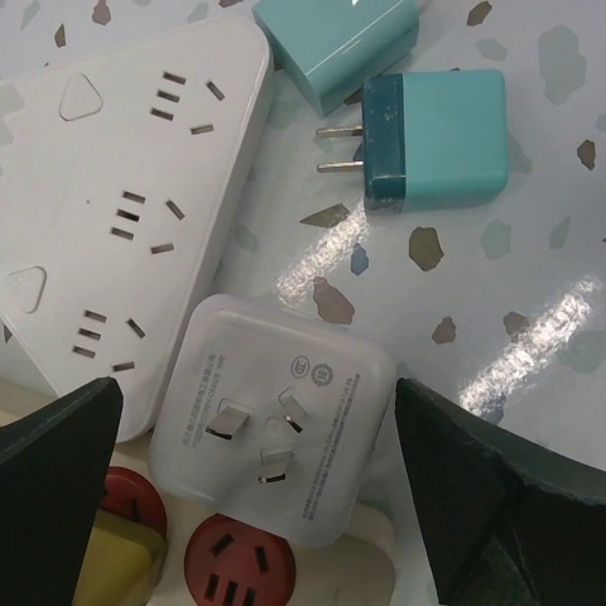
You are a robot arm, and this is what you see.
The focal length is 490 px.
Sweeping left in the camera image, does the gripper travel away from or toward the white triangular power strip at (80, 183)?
toward
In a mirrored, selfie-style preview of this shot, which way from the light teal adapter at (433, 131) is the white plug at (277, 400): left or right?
right
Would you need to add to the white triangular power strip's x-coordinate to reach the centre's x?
yes
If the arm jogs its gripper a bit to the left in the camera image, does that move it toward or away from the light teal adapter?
away from
